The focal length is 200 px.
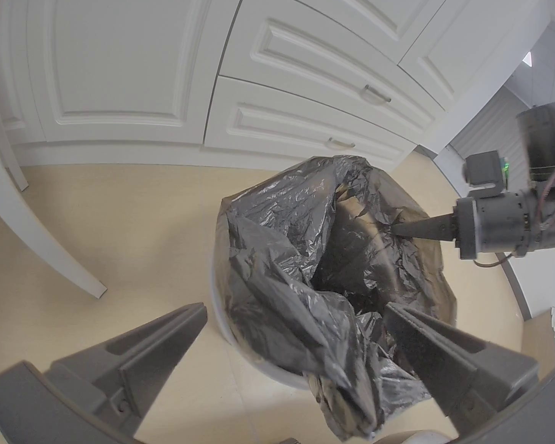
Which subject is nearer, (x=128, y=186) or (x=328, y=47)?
(x=328, y=47)

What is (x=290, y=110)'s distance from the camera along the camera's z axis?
1.433 feet

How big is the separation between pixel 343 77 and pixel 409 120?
347mm

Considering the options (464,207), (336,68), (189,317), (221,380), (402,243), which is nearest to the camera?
(189,317)

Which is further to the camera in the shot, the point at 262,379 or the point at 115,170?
the point at 115,170

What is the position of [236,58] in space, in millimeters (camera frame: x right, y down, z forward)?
(-84, -308, 300)

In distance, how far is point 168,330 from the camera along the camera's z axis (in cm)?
6.8

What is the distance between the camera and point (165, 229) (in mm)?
402

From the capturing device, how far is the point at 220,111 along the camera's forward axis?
39.3 centimetres

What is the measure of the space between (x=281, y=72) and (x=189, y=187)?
34.9 centimetres

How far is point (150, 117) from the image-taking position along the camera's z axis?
353mm

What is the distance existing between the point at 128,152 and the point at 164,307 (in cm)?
37.4

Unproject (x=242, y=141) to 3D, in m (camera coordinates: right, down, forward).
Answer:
(-0.092, -0.207, 0.486)

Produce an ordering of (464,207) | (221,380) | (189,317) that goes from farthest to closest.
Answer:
(221,380) > (464,207) > (189,317)

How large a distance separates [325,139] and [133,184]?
1.769ft

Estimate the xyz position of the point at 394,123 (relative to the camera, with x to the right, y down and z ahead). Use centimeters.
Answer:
(38.9, -32.9, 54.6)

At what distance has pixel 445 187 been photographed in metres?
1.508

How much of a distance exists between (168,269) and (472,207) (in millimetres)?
458

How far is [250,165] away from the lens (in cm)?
58.0

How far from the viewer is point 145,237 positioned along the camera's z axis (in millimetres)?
375

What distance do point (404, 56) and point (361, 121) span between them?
222mm

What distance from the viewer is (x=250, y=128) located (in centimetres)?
45.9

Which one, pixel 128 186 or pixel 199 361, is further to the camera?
pixel 128 186
